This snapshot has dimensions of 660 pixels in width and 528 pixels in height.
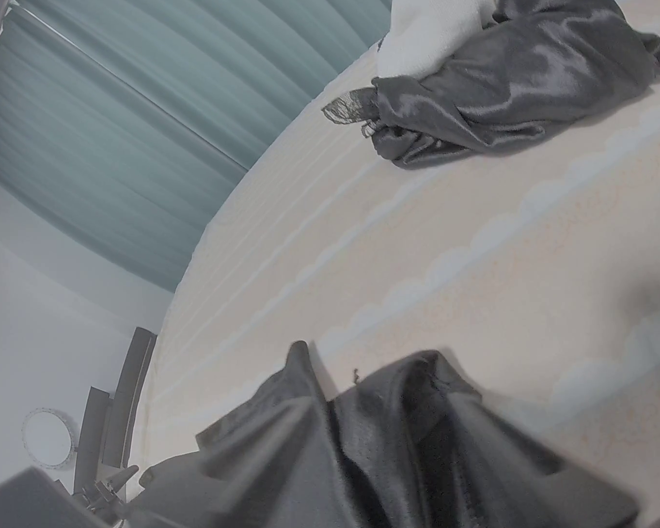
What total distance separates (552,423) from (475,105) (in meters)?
0.166

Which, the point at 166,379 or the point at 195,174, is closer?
the point at 166,379

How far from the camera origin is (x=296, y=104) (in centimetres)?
126.4

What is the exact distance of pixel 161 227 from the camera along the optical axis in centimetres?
185.0

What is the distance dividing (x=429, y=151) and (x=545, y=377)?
15.9 centimetres

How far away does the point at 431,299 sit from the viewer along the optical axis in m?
0.116

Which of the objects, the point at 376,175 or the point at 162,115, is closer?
the point at 376,175

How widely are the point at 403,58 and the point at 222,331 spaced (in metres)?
0.368

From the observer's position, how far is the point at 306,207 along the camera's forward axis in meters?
0.308

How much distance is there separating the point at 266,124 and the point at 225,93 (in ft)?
0.963

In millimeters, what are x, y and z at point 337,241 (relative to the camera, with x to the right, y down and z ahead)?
(6, -19, 212)

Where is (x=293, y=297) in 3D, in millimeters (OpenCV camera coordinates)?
(-32, 29, 221)

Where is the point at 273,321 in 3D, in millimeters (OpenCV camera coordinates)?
(-53, 53, 230)

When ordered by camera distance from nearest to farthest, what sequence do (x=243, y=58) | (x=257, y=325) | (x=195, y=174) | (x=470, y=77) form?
1. (x=470, y=77)
2. (x=257, y=325)
3. (x=243, y=58)
4. (x=195, y=174)

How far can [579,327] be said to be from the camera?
0.196 feet

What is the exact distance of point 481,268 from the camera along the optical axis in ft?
0.337

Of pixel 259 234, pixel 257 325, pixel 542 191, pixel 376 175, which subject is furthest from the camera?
pixel 259 234

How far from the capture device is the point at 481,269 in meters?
0.102

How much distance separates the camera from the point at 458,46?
5.32 inches

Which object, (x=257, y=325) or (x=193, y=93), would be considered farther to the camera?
(x=193, y=93)

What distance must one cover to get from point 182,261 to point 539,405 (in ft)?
8.190

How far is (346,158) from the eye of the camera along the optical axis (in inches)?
11.54

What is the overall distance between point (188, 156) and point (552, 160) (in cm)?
182.2
